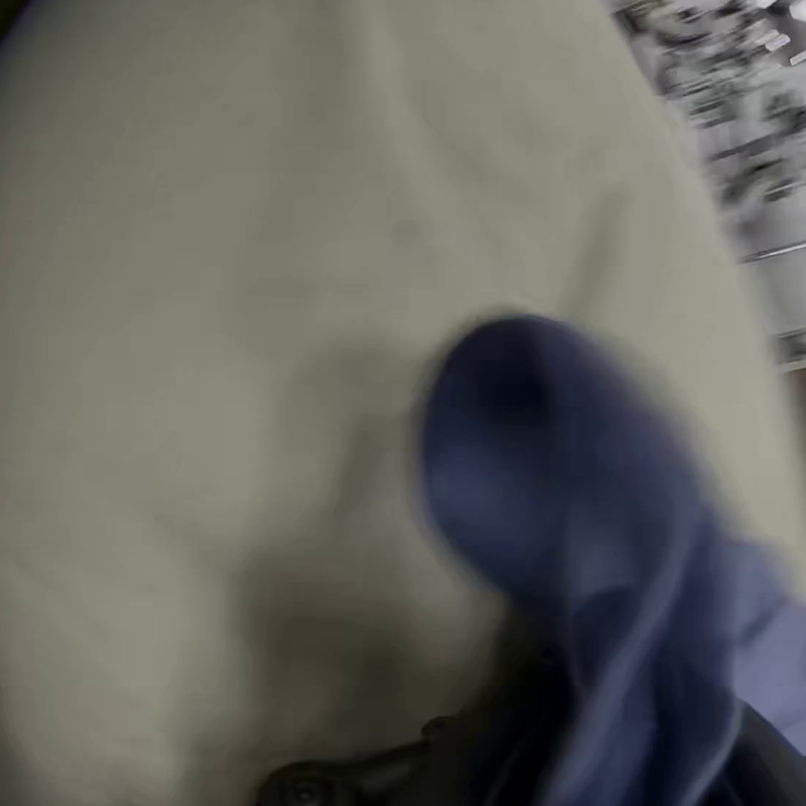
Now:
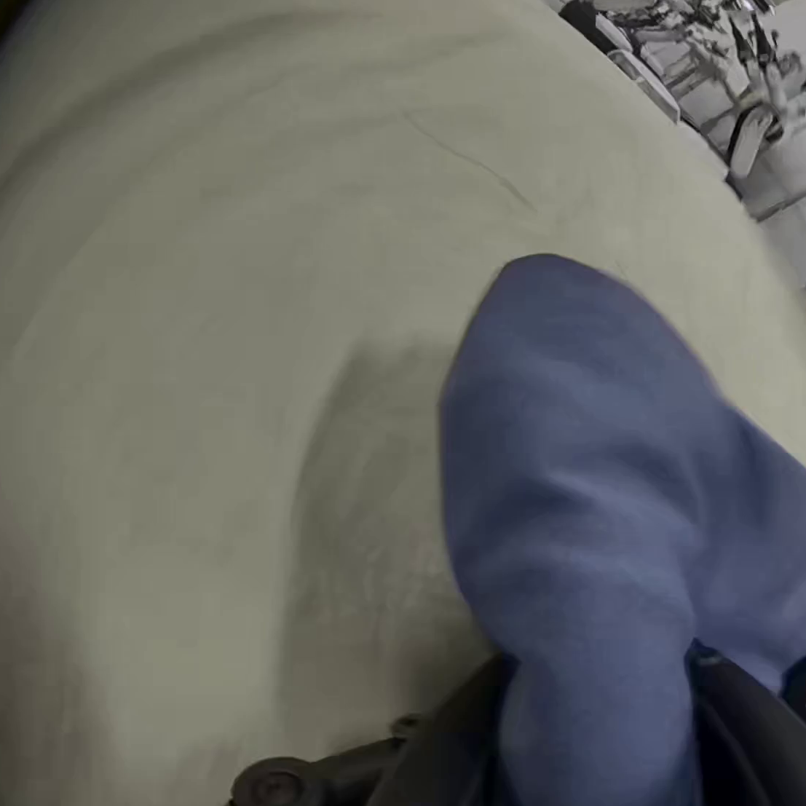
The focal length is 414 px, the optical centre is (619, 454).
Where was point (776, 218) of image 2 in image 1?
[757, 265]
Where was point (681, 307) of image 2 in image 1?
[744, 442]
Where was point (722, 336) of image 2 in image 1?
[754, 454]
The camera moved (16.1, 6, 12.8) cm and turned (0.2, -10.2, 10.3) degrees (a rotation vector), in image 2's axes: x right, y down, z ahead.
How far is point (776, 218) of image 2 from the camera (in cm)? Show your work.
Match in image 1: (757, 265)
Lens distortion: too large to triangulate
Depth ≈ 293.2 cm
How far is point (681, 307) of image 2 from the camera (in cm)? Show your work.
Match in image 1: (744, 442)
Lens distortion: small
Without the rotation = (744, 442) rotated by (-0.2, 10.2, -10.3) degrees = (825, 412)
Disparity in x = 825 - 681 = 144 px
Pixels from centre = 825 - 619 = 206 px
Depth = (focal length × move right - pixels from centre × move ahead) / disparity = (414 × 16.1 - 206 × 12.8) / 144 = (6665.4 - 2636.8) / 144 = 4028.6 / 144 = 28.0 cm
